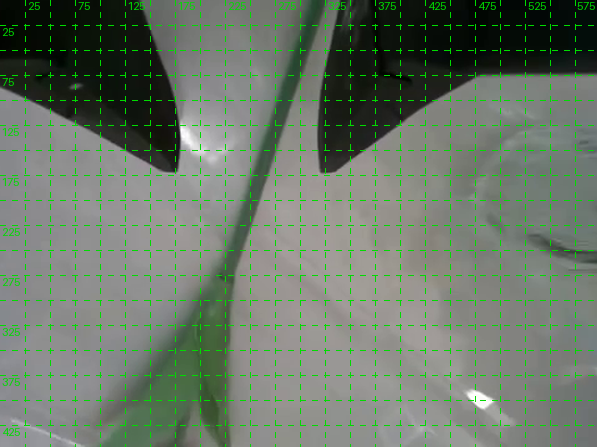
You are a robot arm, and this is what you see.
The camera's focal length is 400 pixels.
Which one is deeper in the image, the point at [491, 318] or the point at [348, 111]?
point at [491, 318]
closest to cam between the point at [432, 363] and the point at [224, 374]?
point at [224, 374]
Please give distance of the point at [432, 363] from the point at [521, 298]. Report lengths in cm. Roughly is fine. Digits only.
6
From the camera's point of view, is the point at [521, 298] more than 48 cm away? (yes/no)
no
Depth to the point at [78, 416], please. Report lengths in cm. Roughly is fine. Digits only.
19
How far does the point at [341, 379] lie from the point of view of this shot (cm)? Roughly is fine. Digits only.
22
